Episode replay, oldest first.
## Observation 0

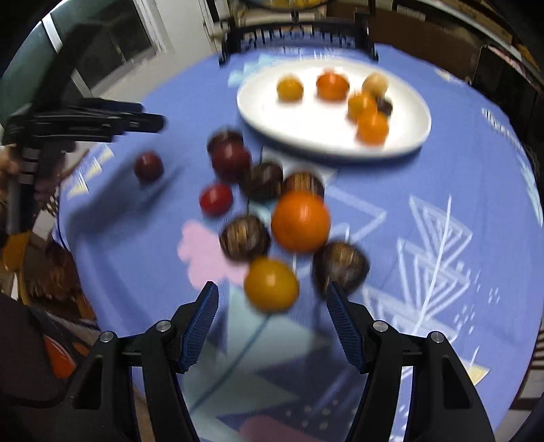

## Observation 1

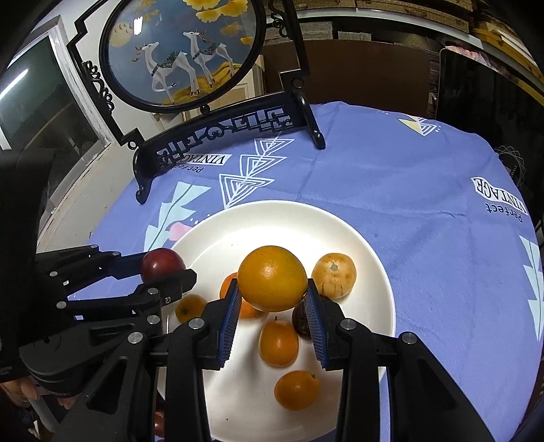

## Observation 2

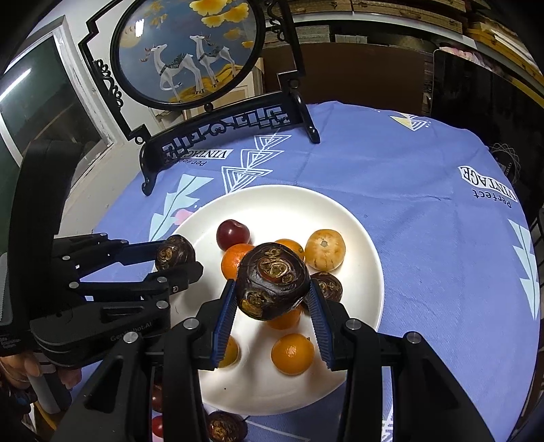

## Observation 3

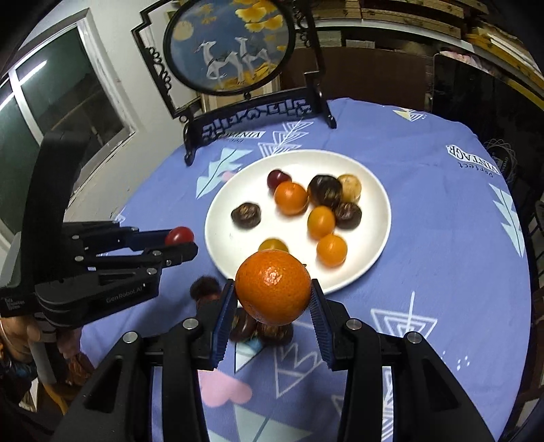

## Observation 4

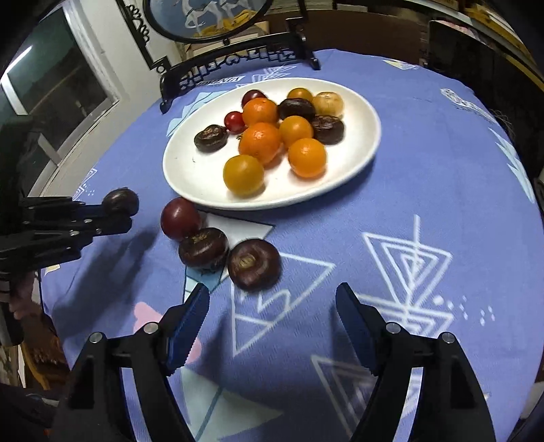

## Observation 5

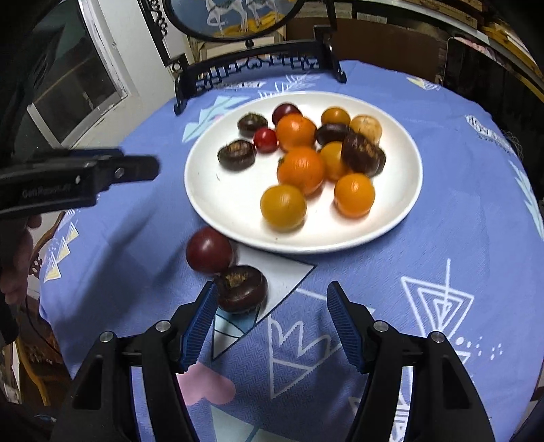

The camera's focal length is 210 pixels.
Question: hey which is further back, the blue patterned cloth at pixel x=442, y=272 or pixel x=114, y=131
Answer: pixel x=114, y=131

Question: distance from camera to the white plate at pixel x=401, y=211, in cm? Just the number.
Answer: 14.2

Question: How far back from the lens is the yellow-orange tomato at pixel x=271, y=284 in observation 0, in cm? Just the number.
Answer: 13.0

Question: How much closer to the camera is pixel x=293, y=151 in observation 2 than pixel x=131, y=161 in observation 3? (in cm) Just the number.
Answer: 70.2

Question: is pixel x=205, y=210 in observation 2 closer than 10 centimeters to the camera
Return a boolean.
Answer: false

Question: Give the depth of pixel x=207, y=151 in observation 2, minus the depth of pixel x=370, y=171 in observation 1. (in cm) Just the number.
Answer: 15.7

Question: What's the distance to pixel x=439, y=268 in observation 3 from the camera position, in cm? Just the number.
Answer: 20.1

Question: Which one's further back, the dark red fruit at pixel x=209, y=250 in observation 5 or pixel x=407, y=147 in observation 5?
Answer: pixel x=407, y=147 in observation 5

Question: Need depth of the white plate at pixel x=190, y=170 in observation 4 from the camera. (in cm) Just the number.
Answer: 22.7

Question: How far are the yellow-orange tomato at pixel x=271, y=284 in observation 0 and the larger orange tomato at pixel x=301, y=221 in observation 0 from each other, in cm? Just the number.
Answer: 4.5

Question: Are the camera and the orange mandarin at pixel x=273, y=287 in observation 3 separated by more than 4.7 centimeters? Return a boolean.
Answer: true

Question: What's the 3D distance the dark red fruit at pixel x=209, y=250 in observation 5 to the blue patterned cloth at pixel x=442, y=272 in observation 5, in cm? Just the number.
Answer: 20.1

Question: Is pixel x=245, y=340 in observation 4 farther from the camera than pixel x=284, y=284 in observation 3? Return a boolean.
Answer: true

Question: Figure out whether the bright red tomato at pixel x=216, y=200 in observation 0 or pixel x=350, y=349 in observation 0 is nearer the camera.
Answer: pixel x=350, y=349 in observation 0

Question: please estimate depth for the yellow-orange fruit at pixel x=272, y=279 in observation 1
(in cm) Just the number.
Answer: 9.9

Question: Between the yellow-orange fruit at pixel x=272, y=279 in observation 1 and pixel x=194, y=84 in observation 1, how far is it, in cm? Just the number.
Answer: 36.4

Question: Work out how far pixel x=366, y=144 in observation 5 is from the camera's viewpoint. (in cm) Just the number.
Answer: 15.7

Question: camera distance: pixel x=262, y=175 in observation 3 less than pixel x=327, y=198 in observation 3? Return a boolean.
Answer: false

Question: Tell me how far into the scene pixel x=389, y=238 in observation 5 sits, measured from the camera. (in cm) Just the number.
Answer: 16.7

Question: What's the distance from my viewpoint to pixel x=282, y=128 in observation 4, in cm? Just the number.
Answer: 19.7

